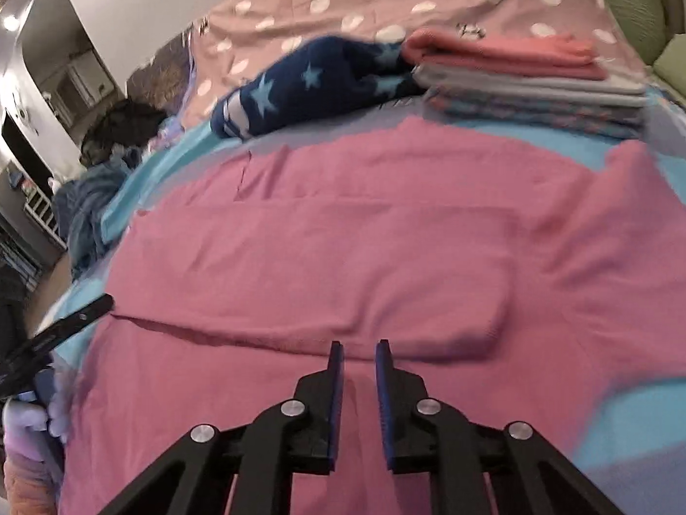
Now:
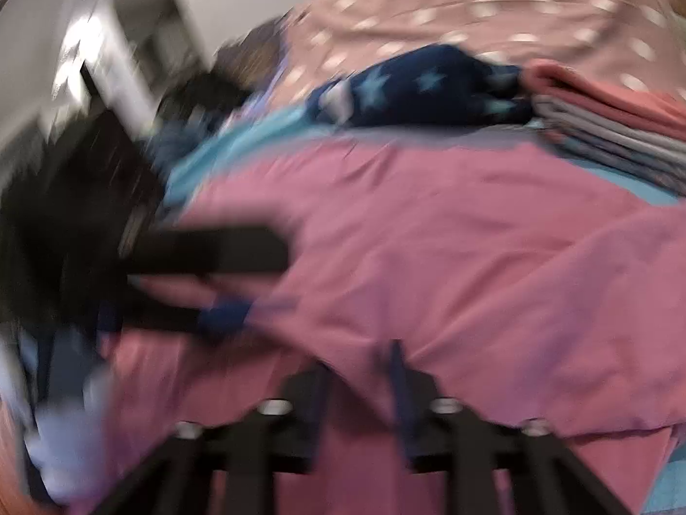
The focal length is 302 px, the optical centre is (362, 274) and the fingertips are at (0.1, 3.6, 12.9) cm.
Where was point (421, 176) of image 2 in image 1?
[310, 174]
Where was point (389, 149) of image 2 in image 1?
[280, 153]
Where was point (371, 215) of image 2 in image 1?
[266, 226]
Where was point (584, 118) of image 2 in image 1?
[467, 79]
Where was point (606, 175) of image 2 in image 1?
[497, 130]
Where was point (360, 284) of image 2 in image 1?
[264, 295]
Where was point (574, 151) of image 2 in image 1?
[462, 113]
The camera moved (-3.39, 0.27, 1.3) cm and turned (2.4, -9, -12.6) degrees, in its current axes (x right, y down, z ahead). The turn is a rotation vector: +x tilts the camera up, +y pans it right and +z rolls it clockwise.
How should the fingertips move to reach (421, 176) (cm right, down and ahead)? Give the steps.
Same point in image 1: (310, 174)
Lens distortion: too large to triangulate
Depth ≈ 22.2 cm
Right of the camera ≈ 4.6 cm
Down from the camera ≈ -7.6 cm
Offset = (right, down, depth) − fingertips = (4.6, -7.6, 22.2) − (0.1, 3.6, 12.9) = (4.5, -11.2, 9.3) cm
Between the fingers? no
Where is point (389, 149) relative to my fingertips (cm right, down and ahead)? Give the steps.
Same point in image 1: (280, 153)
Lens distortion: too large to triangulate
Depth ≈ 26.5 cm
Right of the camera ≈ 2.5 cm
Down from the camera ≈ -11.7 cm
Offset = (right, down, depth) − fingertips = (2.5, -11.7, 26.5) − (0.1, 3.6, 12.9) = (2.4, -15.3, 13.6) cm
Between the fingers? no
